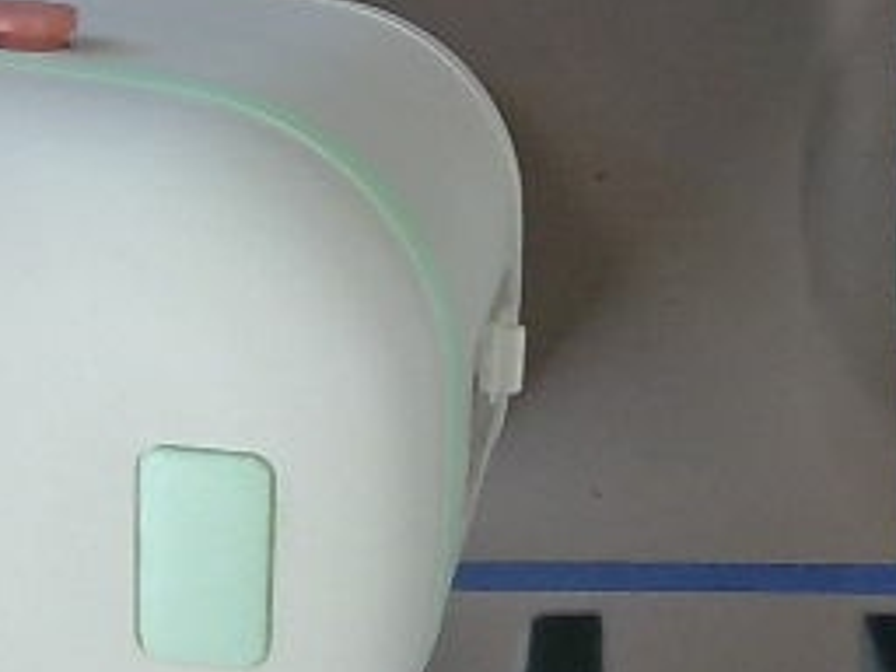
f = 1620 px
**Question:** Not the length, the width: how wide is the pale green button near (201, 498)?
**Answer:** 2.5 centimeters.

